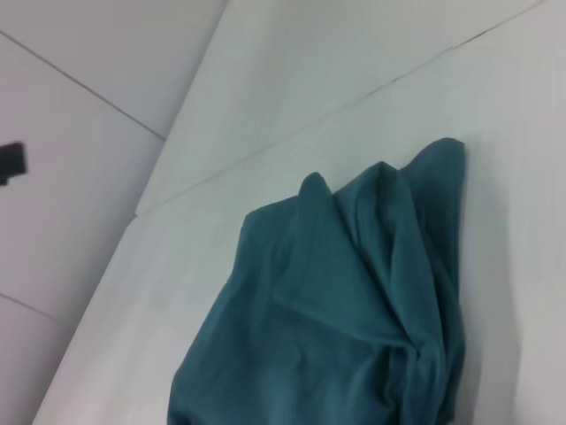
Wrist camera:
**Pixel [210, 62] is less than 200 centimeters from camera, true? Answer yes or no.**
Yes.

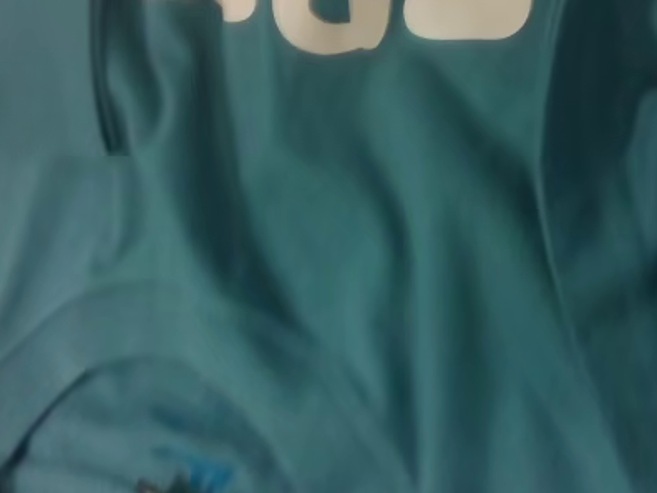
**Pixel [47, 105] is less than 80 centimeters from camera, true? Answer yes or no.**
Yes.

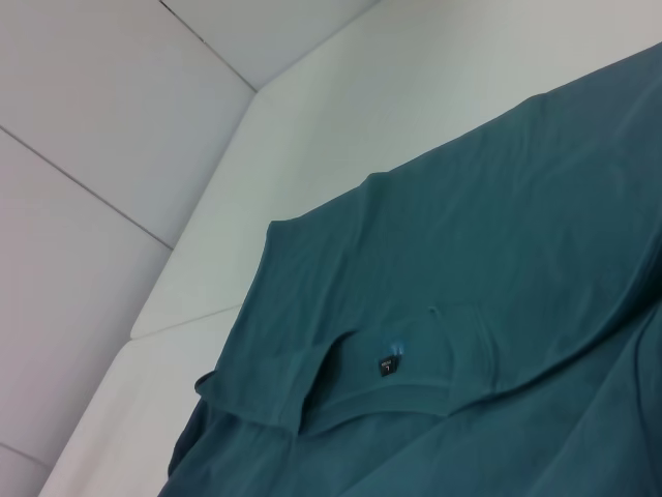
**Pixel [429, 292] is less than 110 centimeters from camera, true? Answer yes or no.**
Yes.

